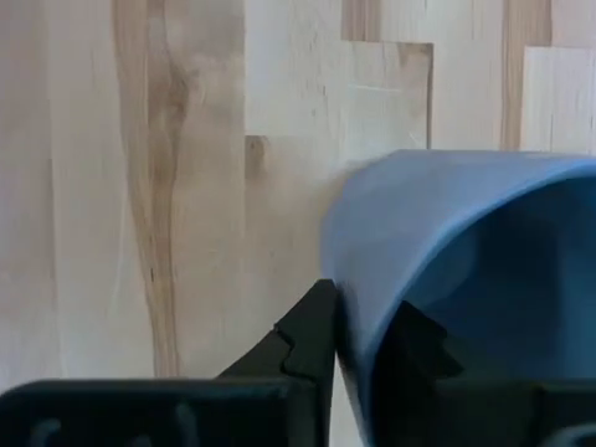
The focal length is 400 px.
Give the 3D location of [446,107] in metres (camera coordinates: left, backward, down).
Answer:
(-0.066, -0.178, -0.052)

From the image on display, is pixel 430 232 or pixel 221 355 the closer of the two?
pixel 430 232

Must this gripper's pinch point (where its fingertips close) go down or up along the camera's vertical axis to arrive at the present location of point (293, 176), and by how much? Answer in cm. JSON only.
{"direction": "up", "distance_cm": 4.1}

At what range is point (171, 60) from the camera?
0.174m

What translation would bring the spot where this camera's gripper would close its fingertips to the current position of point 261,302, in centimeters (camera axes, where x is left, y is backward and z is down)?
(3.0, -7.2, 1.5)

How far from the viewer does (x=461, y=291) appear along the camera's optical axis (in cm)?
15.5

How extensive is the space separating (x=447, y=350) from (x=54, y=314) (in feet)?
0.577

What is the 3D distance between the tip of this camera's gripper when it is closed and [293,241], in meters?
0.074

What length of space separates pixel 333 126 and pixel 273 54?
40 millimetres

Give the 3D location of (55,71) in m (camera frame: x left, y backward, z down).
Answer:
(0.103, -0.173, -0.065)

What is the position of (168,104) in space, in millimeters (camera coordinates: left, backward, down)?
(56, -175, -51)

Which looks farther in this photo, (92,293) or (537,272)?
(92,293)

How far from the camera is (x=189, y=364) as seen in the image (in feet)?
0.598

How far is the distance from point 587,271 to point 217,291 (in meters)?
0.140

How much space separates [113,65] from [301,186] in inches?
3.74

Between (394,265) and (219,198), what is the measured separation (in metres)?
0.113

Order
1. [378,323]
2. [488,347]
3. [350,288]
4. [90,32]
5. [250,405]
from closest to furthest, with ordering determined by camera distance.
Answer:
[250,405], [378,323], [350,288], [488,347], [90,32]

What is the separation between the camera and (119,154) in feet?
0.577

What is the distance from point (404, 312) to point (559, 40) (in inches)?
6.63

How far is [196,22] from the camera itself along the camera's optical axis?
0.569 ft

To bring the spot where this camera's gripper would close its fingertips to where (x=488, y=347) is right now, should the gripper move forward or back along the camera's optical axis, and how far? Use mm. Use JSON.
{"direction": "forward", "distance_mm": 23}

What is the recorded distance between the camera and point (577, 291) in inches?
4.79

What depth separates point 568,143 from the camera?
0.588 feet

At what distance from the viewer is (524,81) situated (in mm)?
178

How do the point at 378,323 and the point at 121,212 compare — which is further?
the point at 121,212

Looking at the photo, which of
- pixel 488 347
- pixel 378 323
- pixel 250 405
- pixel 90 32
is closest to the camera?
pixel 250 405

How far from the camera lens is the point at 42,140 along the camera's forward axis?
0.574 feet
